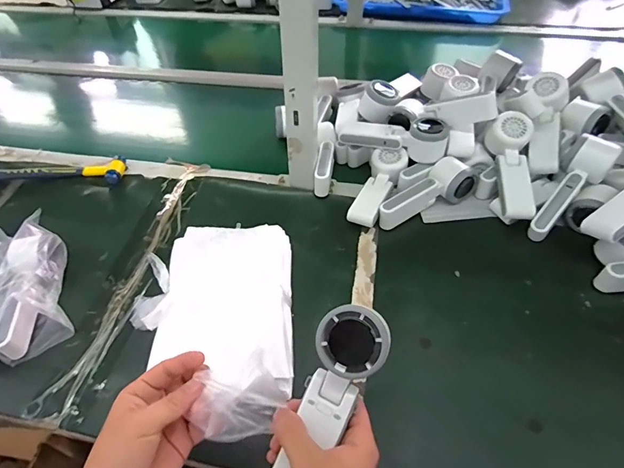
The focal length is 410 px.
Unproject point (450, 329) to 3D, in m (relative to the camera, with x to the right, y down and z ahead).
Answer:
(0.168, 0.117, 0.511)

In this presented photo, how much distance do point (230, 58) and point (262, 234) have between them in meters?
1.624

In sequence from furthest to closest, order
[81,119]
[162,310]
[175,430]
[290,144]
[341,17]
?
[81,119] > [341,17] > [290,144] > [162,310] > [175,430]

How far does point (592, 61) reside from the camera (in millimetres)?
697

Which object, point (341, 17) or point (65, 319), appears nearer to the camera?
point (65, 319)

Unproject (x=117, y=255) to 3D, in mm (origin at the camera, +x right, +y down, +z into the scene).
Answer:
(-290, 33, 589)

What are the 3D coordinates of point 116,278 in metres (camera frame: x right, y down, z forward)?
(-0.276, 0.062, 0.559)

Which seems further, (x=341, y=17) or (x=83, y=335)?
(x=341, y=17)

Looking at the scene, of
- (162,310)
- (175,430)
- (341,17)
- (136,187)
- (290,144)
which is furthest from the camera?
(341,17)

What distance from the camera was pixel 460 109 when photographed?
0.624 metres

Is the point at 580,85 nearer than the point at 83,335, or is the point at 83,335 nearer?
the point at 83,335

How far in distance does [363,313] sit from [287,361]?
14.8 cm

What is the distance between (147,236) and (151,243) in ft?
0.062

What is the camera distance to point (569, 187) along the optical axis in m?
0.578

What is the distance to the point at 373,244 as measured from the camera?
595 mm

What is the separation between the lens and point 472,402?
17.92 inches

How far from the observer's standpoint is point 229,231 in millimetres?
562

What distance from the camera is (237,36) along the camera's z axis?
1.821 meters

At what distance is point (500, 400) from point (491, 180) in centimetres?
32.2

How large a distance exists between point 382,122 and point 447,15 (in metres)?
0.603

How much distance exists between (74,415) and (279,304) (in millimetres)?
258

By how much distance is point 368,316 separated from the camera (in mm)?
334

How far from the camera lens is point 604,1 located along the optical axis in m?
1.205
